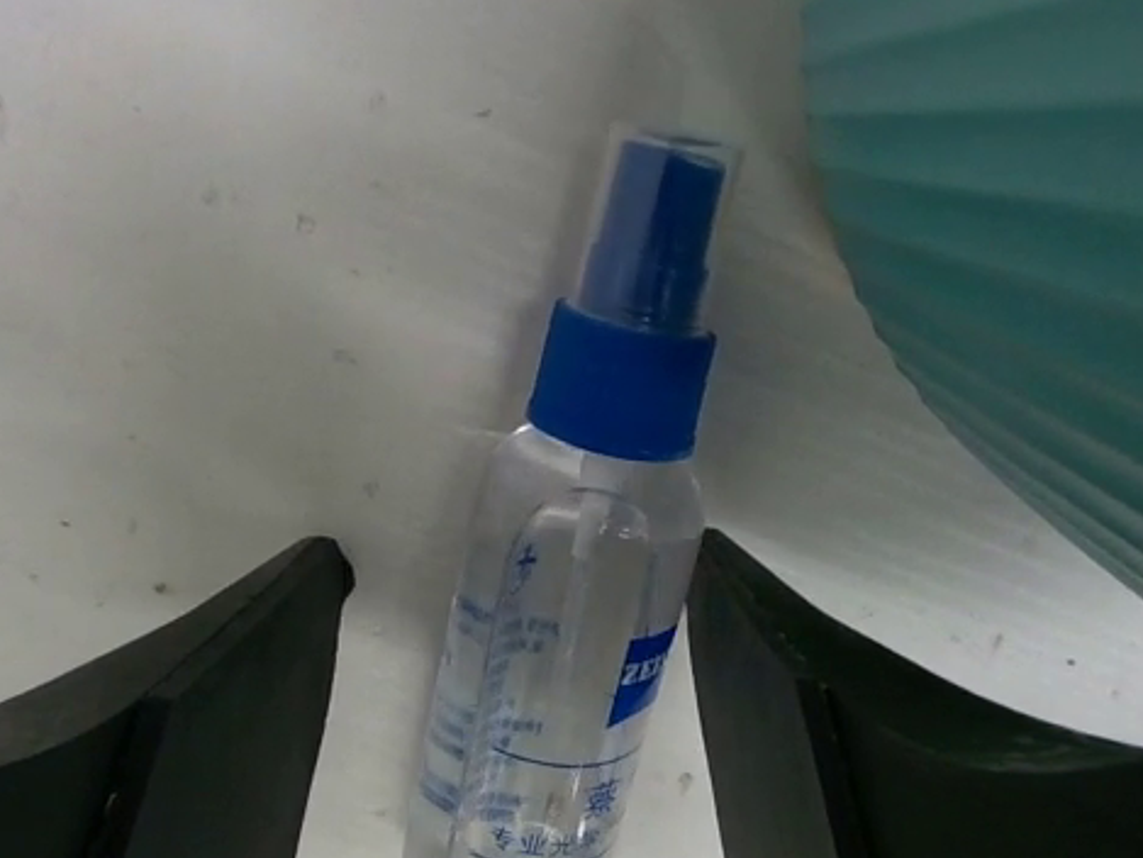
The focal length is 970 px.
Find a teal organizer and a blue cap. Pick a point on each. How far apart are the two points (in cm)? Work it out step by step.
Teal organizer: at (1063, 32), depth: about 6.3 cm
Blue cap: at (629, 349), depth: about 11.7 cm
Difference in the image plane: about 2.9 cm
Depth difference = 11.7 - 6.3 = 5.4 cm
Total distance = sqrt(difference in the image plane^2 + depth difference^2) = sqrt(2.9^2 + 5.4^2) = 6.1 cm
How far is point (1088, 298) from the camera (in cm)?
6.7
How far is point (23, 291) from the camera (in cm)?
13.6
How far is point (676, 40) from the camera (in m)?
0.130
